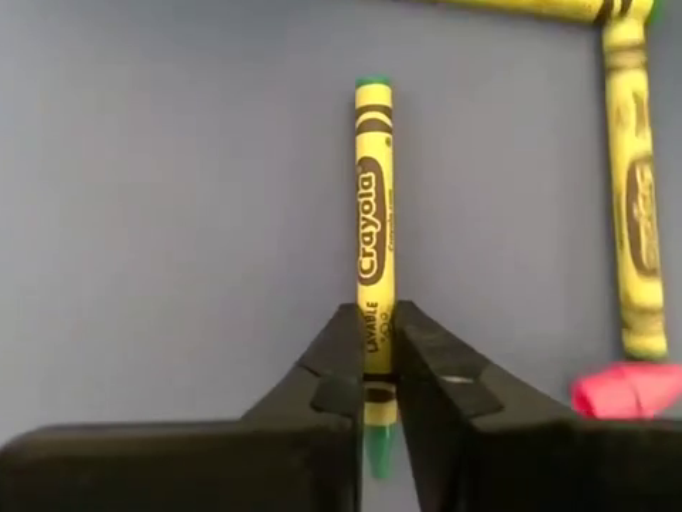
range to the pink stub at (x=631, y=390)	4.1in
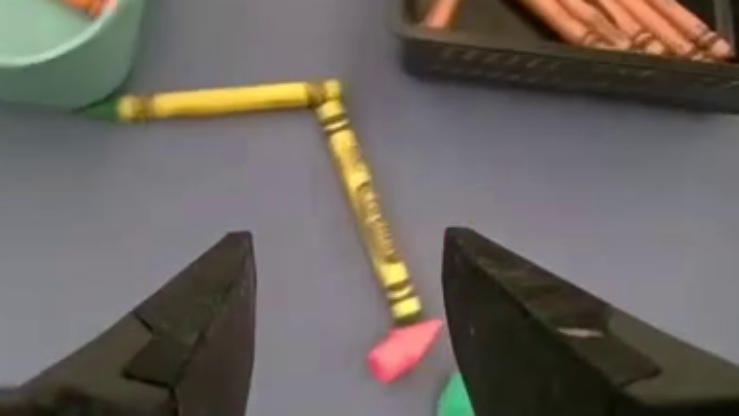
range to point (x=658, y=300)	9.0in
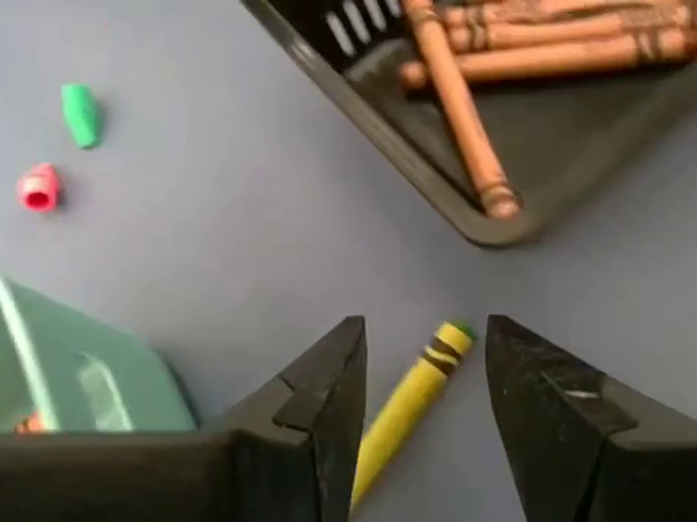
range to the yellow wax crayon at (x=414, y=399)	4.6in
